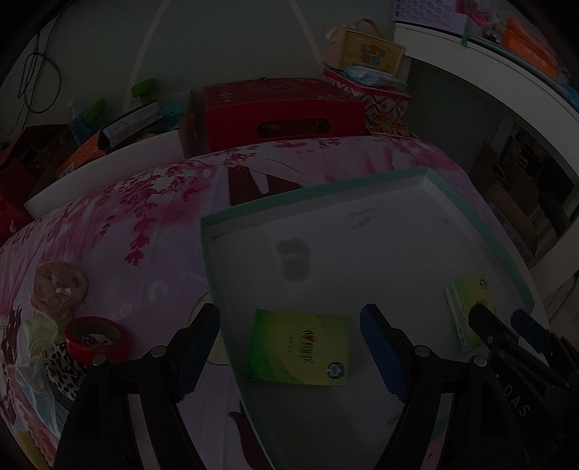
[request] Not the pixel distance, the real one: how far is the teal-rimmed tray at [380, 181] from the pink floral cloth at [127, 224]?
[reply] ~303 mm
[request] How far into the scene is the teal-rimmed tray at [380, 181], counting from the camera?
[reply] ~235 mm
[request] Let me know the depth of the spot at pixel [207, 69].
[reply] ~419 mm
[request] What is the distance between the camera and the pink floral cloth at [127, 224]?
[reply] ~212 mm
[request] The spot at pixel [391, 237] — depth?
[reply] ~210 mm
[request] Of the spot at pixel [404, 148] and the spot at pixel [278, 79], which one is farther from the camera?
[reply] the spot at pixel [278, 79]
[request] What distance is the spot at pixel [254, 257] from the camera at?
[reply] ~194 mm
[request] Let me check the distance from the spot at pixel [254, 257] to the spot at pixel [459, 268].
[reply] ~215 mm
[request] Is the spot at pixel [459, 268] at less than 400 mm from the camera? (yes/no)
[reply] yes
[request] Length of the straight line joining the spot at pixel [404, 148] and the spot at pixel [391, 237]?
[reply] ~236 mm
